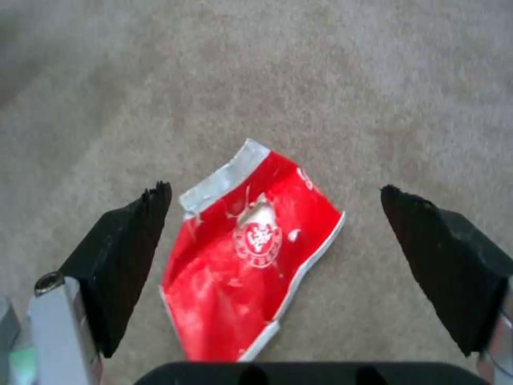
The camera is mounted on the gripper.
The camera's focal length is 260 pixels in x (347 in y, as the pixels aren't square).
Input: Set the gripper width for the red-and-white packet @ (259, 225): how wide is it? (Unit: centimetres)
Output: 9.7
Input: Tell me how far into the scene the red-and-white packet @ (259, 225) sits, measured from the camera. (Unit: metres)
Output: 0.210
